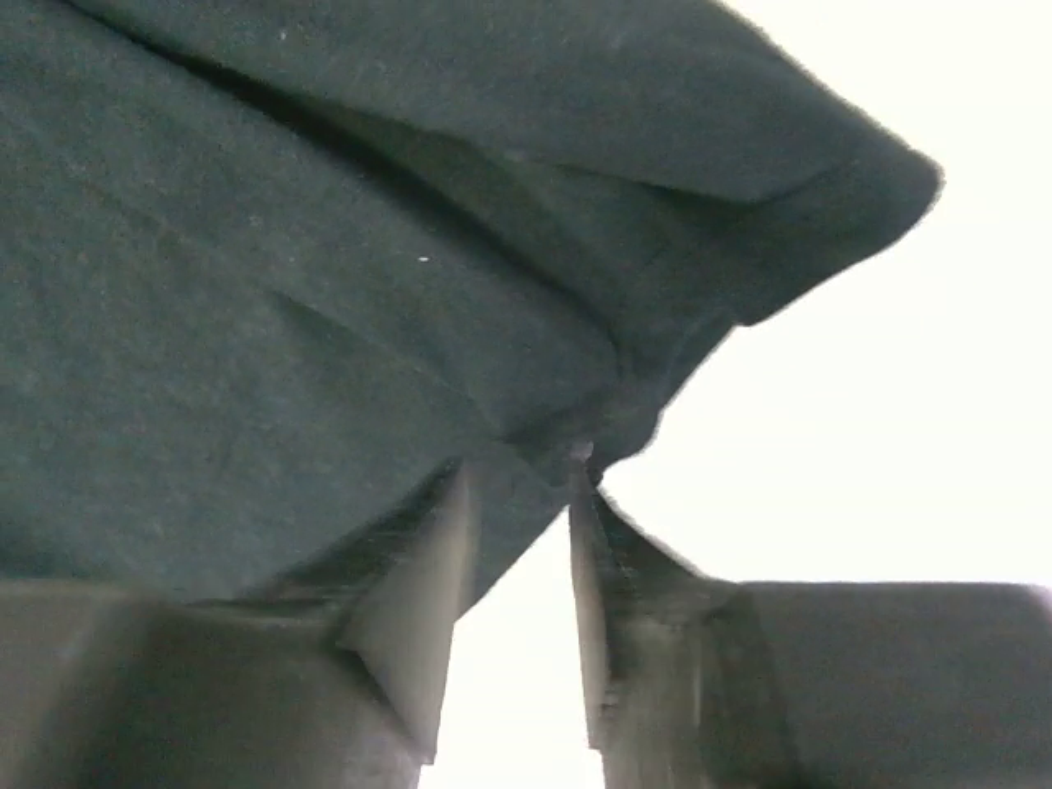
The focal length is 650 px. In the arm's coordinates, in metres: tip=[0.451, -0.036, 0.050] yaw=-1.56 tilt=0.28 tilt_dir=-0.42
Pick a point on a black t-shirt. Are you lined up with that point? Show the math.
Black t-shirt: pixel (329, 247)
Where the gripper would land: (509, 412)
Gap right in the picture ≈ -0.036 m
Gap up in the picture ≈ 0.047 m
Picture right, in the arm's axes = (cos(yaw), sin(yaw)) = (cos(-1.56), sin(-1.56)) = (0.011, -1.000)
Picture up, in the arm's axes = (-sin(yaw), cos(yaw)) = (1.000, 0.011)
Move = gap right × picture right + gap up × picture up = -0.036 × (0.011, -1.000) + 0.047 × (1.000, 0.011) = (0.047, 0.037) m
Goal = tip + move = (0.451, -0.036) + (0.047, 0.037) = (0.498, 0.001) m
Length of the move = √(0.047² + 0.037²) = 0.060 m
Lined up (within 0.02 m)? 0.060 ≥ 0.02, so no
